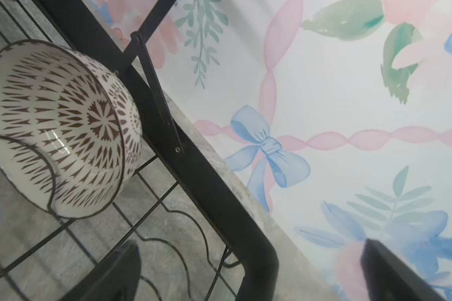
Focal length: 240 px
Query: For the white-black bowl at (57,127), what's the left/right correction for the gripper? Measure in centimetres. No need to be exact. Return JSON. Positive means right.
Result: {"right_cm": -16}
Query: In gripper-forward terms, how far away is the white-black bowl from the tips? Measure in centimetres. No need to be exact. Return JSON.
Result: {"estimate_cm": 11}
